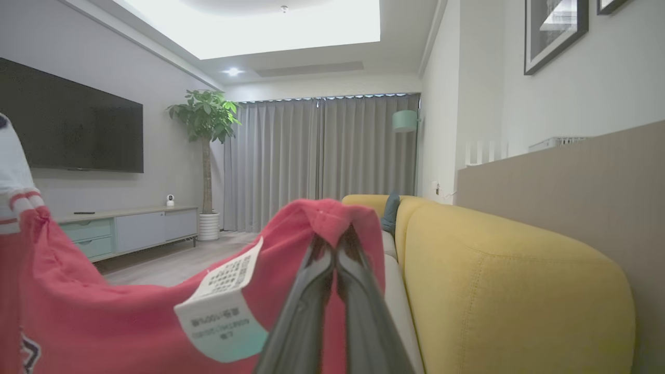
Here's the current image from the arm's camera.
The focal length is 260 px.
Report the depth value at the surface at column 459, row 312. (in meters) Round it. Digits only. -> 0.5
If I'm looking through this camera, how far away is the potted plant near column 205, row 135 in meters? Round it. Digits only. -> 3.4
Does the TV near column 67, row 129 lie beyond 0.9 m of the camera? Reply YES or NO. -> YES
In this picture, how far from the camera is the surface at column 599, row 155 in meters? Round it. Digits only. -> 0.5
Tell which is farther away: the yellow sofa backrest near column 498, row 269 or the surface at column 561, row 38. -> surface at column 561, row 38
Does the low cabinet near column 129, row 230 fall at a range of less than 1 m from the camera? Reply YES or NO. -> NO
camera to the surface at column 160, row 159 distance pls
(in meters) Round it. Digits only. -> 3.0
